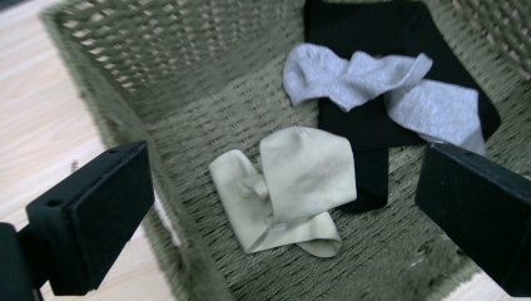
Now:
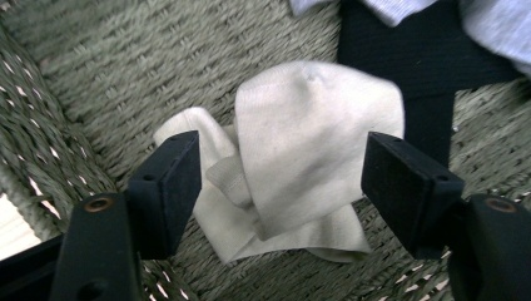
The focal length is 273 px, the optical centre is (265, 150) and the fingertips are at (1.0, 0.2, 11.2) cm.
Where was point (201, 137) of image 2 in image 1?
[238, 165]
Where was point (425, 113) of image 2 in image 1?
[370, 160]
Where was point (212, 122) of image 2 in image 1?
[245, 157]
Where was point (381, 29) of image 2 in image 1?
[341, 113]
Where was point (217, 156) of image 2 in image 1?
[246, 178]
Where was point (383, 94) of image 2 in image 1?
[340, 143]
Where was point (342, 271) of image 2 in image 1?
[325, 266]
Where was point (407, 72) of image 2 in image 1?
[357, 135]
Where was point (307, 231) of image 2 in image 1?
[301, 230]
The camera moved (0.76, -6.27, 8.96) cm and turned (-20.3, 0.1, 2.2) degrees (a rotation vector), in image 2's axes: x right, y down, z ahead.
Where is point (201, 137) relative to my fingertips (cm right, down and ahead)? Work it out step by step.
Match in image 1: (238, 165)
Lens distortion: small
With the camera's turn undone = (238, 165) rotated by (20.3, -0.1, -2.2) degrees = (235, 67)
Disparity in y = 67 - 137 = -70 px
Pixels from centre = 67 - 150 = -83 px
Depth = (focal length × move down - pixels from centre × move ahead) / disparity = (273 × (-6.27) - (-83) × 8.96) / (-70) = (-1711.71 - (-743.68)) / (-70) = -968.03 / (-70) = 13.8 cm
Right of the camera = (x - centre x) × depth / focal length = (201 - 265) × 13.8 / 273 = -3.2 cm
Down from the camera = (y - centre y) × depth / focal length = (137 - 150) × 13.8 / 273 = -0.7 cm
From the fingertips = (right, down, depth) - fingertips = (-3.2, -0.7, 13.8) - (1.0, 0.2, 11.2) = (-4.2, -0.9, 2.6) cm
If I closed now, would that point be between the fingertips? no
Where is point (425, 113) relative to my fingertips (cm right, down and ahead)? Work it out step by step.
Match in image 1: (370, 160)
Lens distortion: small
With the camera's turn undone = (370, 160) rotated by (20.3, -0.1, -2.2) degrees = (374, 56)
Disparity in y = 56 - 113 = -57 px
Pixels from centre = 56 - 150 = -94 px
Depth = (focal length × move down - pixels from centre × move ahead) / disparity = (273 × (-6.27) - (-94) × 8.96) / (-57) = (-1711.71 - (-842.24)) / (-57) = -869.47 / (-57) = 15.3 cm
Right of the camera = (x - centre x) × depth / focal length = (425 - 265) × 15.3 / 273 = 9.0 cm
Down from the camera = (y - centre y) × depth / focal length = (113 - 150) × 15.3 / 273 = -2.1 cm
From the fingertips = (right, down, depth) - fingertips = (9.0, -2.1, 15.3) - (1.0, 0.2, 11.2) = (8.0, -2.3, 4.1) cm
If I closed now, would that point be between the fingertips? no
